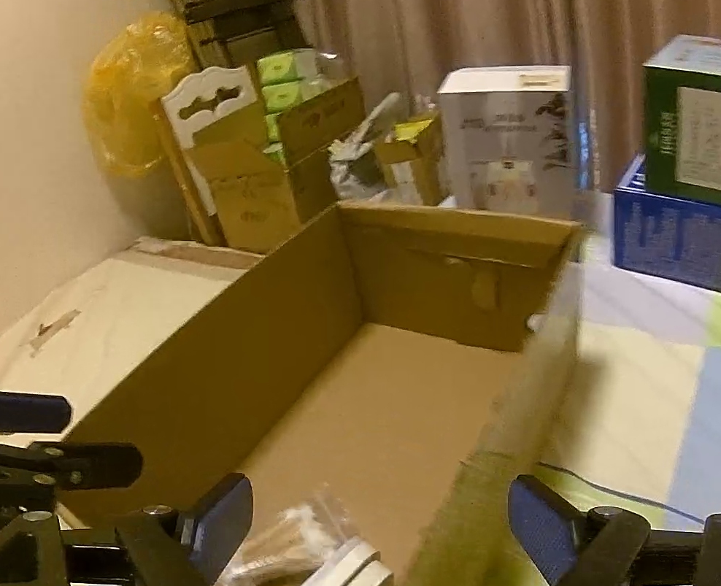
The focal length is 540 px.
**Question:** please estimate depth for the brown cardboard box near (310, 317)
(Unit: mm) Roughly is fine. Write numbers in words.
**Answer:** four hundred fifty-seven millimetres

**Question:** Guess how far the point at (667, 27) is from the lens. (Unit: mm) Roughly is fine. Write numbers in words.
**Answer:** one thousand one hundred thirty-four millimetres

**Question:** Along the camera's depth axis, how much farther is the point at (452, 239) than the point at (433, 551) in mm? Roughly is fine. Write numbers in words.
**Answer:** two hundred thirty-four millimetres

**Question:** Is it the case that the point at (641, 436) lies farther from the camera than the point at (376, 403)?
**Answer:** no

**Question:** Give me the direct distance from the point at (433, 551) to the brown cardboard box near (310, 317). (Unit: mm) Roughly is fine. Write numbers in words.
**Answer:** two hundred ninety millimetres

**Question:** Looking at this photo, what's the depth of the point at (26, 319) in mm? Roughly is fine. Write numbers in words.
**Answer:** one thousand four hundred twenty millimetres

